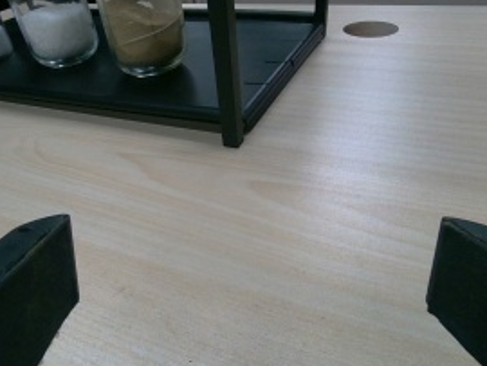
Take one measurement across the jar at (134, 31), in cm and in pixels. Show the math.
Real size ≈ 5.6 cm
Opposite edges: (106, 33), (183, 28)
Size in the image = √((183 - 106)² + (33 - 28)²) = 77 px
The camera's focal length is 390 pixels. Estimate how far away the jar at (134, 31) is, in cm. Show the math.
Depth = focal length · real size / size in the image = 390 · 5.6 / 77 = 28.4 cm
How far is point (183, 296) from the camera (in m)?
0.155
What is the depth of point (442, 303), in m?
0.087
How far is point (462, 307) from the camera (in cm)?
8.0
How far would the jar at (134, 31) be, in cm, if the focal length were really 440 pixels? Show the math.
Depth = focal length · real size / size in the image = 440 · 5.6 / 77 = 32.0 cm
